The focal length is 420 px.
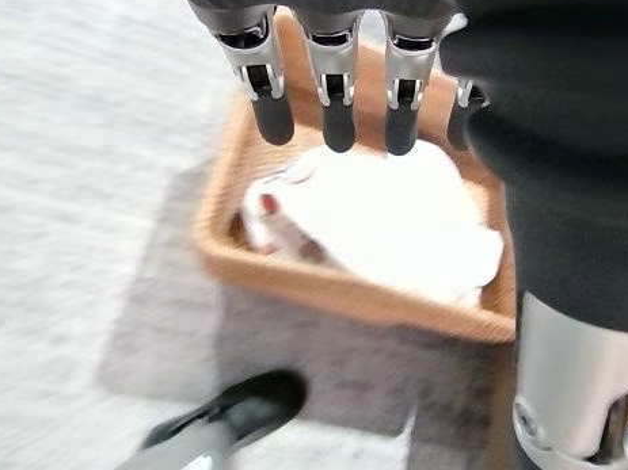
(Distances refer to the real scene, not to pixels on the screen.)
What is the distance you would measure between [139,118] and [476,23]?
0.63 metres

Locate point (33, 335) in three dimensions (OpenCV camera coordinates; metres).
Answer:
(-0.309, 0.112, 0.513)

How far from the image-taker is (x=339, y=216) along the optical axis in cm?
48.8

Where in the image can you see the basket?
(327, 287)

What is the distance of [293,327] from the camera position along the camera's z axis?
57.5 cm

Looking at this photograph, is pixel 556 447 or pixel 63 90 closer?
pixel 556 447

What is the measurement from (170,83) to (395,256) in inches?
16.48

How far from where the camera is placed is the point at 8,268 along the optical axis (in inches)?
20.82

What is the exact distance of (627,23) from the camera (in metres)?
0.04

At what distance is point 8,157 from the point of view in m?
0.57

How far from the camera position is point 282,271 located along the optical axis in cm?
38.5

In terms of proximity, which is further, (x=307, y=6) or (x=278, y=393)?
(x=278, y=393)

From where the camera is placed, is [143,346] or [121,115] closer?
[143,346]

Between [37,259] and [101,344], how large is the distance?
0.412ft

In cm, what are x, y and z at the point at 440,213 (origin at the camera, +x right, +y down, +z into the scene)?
(15.8, -2.7, 51.7)

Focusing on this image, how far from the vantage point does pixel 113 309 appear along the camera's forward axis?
1.760 ft

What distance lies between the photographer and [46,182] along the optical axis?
0.57 metres

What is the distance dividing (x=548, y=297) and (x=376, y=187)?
0.45 meters
